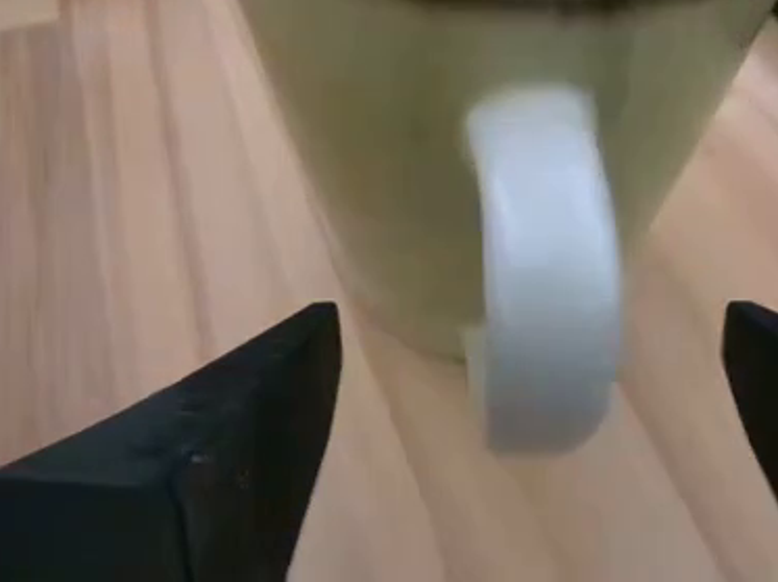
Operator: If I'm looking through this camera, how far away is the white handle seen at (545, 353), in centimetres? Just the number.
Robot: 7.4
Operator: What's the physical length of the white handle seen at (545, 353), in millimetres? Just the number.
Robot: 45
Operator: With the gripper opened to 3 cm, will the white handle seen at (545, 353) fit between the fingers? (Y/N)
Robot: Y
